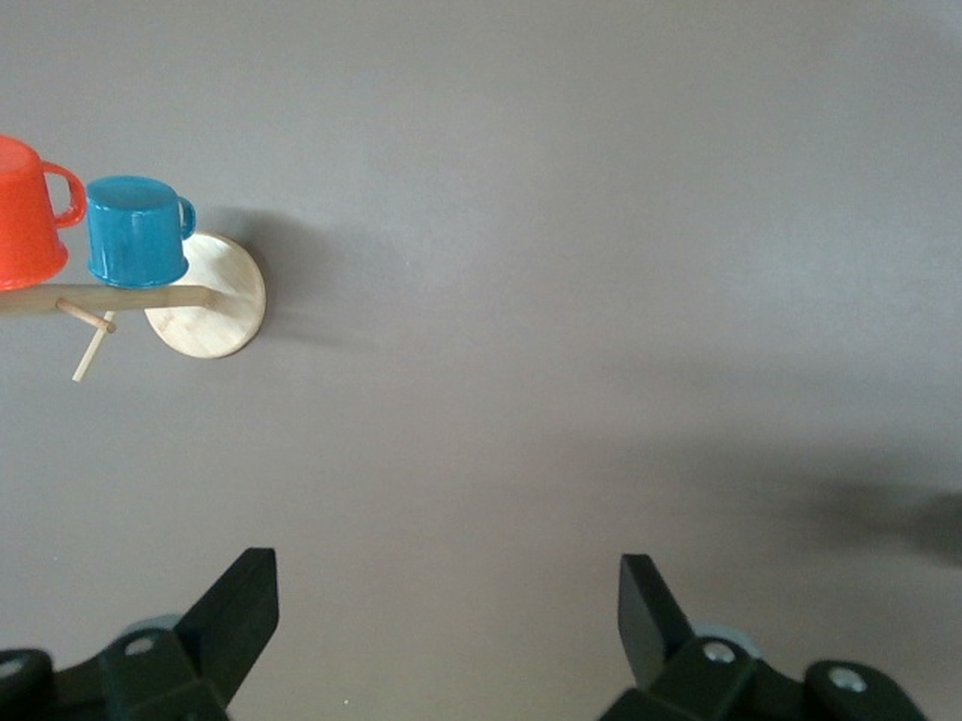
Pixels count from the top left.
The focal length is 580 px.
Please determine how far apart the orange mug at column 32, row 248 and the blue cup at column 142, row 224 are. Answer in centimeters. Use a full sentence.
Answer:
The vector from the orange mug at column 32, row 248 to the blue cup at column 142, row 224 has a length of 11.5 cm.
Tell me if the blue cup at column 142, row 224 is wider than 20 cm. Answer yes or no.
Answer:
No
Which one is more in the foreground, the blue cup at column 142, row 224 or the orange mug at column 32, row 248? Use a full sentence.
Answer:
Comparing the blue cup at column 142, row 224 and the orange mug at column 32, row 248, the smaller distance from the camera belongs to the orange mug.
